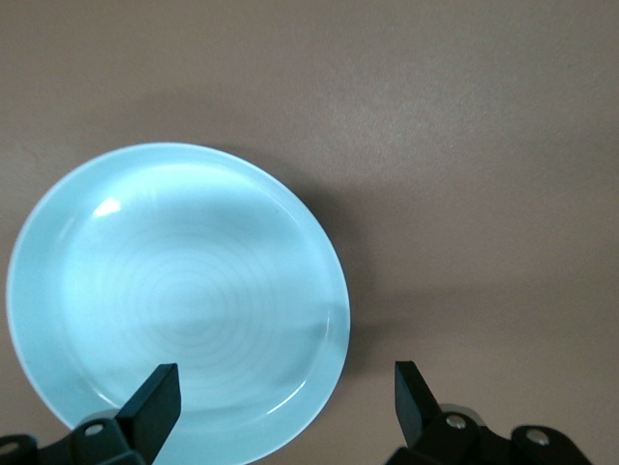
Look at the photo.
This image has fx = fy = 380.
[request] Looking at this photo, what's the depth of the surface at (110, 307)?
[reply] The estimated depth of the surface at (110, 307) from the camera is 220 mm.
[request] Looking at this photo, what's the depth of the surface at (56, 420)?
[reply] The estimated depth of the surface at (56, 420) from the camera is 235 mm.
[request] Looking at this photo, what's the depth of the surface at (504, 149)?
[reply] The estimated depth of the surface at (504, 149) from the camera is 196 mm.
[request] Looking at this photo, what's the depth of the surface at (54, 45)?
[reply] The estimated depth of the surface at (54, 45) from the camera is 196 mm.
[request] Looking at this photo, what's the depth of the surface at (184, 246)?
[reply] The estimated depth of the surface at (184, 246) from the camera is 211 mm.
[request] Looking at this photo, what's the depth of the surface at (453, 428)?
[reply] The estimated depth of the surface at (453, 428) from the camera is 101 mm.
